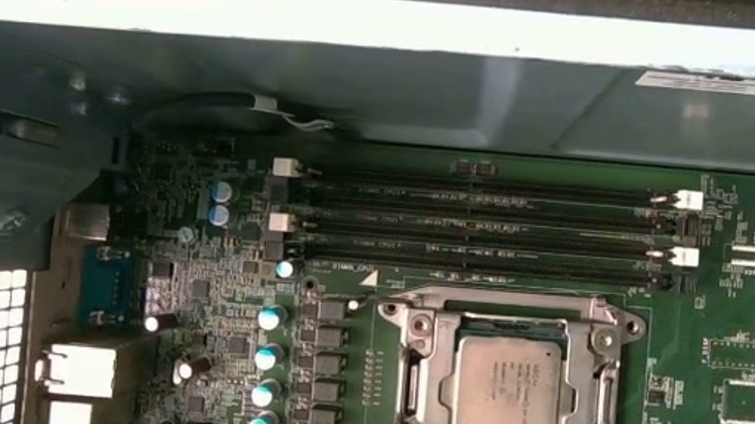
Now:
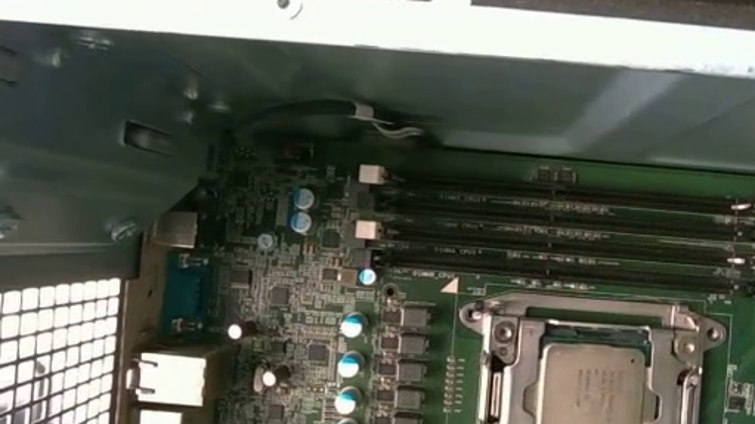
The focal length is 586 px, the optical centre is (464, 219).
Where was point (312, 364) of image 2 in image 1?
[233, 356]
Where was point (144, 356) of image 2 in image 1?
[54, 348]
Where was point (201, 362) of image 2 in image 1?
[111, 354]
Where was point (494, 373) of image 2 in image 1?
[411, 365]
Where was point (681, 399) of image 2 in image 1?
[598, 392]
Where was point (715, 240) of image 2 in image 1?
[633, 232]
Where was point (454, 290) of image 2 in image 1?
[373, 283]
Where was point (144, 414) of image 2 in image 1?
[54, 405]
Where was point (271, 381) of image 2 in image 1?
[187, 373]
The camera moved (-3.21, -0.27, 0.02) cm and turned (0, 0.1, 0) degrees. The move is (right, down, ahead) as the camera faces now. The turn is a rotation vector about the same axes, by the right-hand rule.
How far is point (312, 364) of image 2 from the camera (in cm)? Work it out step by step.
Same point in image 1: (233, 356)
Lens distortion: small
Corrected for the turn = (233, 356) rotated by (0, -0.1, 0) degrees = (232, 356)
Parallax in x = 232 - 312 = -80 px
Pixels from centre = 232 - 464 = -232 px
Depth = (focal length * move right - pixels from centre * move ahead) / parallax = (586 * (-3.21) - (-232) * 0.02) / (-80) = (-1881.06 - (-4.64)) / (-80) = -1876.42 / (-80) = 23.5 cm
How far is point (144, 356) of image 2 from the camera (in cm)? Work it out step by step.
Same point in image 1: (54, 348)
Lens distortion: small
Corrected for the turn = (54, 348) rotated by (0, -0.1, 0) degrees = (52, 348)
Parallax in x = 52 - 144 = -92 px
Pixels from centre = 52 - 464 = -412 px
Depth = (focal length * move right - pixels from centre * move ahead) / parallax = (586 * (-3.21) - (-412) * 0.02) / (-92) = (-1881.06 - (-8.24)) / (-92) = -1872.82 / (-92) = 20.4 cm
